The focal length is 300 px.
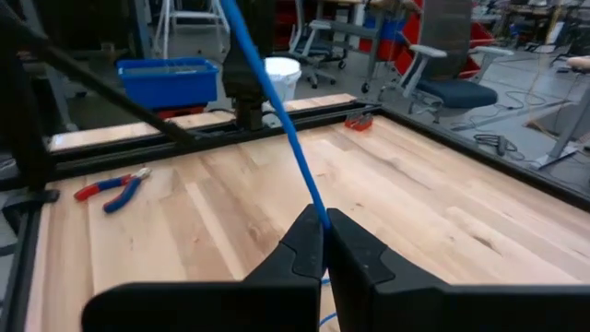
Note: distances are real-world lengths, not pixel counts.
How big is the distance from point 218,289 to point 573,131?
3.086 meters

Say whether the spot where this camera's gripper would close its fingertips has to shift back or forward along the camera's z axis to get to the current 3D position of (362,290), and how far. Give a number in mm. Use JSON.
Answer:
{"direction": "back", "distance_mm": 44}

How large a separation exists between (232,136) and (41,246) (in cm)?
33.6

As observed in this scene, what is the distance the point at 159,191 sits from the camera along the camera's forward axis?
0.453 m

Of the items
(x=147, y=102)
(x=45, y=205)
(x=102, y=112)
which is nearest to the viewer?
(x=45, y=205)

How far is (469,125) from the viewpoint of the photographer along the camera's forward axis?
2.804 m

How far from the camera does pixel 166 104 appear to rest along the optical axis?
5.918ft

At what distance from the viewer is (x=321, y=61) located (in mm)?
3625

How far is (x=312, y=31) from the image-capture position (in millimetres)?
3397

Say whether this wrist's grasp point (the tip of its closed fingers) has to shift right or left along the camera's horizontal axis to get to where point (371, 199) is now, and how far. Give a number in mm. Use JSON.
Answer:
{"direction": "right", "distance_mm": 107}

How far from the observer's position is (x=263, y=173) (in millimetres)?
511

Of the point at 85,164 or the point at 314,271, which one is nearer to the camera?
the point at 314,271

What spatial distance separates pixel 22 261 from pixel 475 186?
0.650m

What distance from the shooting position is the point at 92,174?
0.478 m

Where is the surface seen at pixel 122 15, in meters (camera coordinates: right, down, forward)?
(-1.524, -1.331, 2.583)

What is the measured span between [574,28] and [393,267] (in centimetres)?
634.6

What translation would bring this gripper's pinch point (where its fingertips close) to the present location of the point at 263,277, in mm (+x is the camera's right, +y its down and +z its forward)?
(-17, 3, -50)

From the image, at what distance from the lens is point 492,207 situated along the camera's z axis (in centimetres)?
46.9

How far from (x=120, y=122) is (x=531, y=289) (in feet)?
8.609

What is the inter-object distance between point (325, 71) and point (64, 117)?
299.9cm

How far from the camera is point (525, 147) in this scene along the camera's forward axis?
249.9 cm

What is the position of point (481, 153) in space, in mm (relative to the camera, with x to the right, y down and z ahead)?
(377, -28, 603)

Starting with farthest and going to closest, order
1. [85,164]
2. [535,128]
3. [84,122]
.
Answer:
1. [535,128]
2. [84,122]
3. [85,164]

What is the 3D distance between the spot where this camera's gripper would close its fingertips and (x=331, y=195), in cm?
36.8

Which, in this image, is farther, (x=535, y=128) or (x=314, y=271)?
(x=535, y=128)

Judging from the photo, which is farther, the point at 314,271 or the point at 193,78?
the point at 193,78

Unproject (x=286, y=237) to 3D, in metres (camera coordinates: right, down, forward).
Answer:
(-0.003, 0.018, 0.079)
